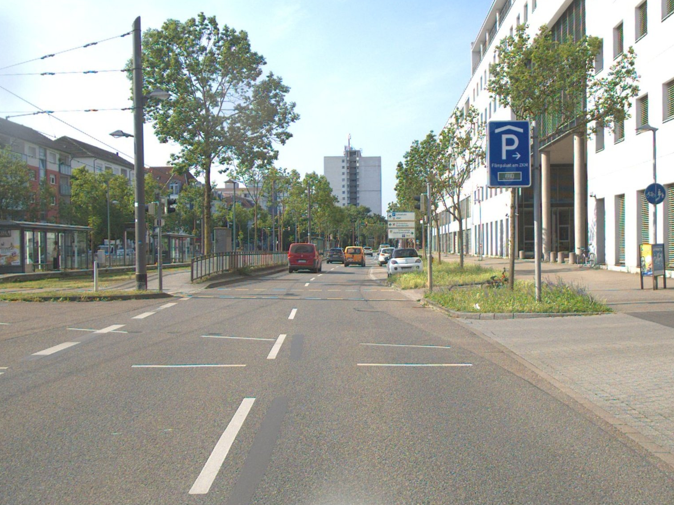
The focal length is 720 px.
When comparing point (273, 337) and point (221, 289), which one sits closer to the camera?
point (273, 337)

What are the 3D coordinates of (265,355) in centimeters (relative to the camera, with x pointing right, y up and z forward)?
(-105, -145, 1069)

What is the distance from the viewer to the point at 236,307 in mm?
19444

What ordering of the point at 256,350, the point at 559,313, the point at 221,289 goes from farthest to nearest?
the point at 221,289 > the point at 559,313 > the point at 256,350

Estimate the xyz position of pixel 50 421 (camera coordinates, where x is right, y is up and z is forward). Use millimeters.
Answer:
(-2581, -1456, 6627)

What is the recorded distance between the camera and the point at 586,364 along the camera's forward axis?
31.4 ft

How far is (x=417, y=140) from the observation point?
34151 millimetres

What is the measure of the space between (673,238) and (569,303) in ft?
38.8

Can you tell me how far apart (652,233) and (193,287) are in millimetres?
17906

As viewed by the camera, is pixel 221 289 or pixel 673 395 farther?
pixel 221 289

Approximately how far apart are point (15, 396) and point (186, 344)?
409cm

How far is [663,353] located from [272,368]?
5505mm

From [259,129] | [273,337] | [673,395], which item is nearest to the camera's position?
[673,395]

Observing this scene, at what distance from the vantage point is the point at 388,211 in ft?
235

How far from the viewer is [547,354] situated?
10611 mm

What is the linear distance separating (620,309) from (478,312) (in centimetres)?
313

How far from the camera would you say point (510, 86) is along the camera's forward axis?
20.5m

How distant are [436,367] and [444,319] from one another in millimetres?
6994

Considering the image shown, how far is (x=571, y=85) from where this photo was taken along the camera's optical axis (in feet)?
63.1

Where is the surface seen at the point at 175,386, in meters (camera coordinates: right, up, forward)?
(-1.79, -1.42, 8.09)

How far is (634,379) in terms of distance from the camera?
841cm

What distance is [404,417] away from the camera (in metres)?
6.60
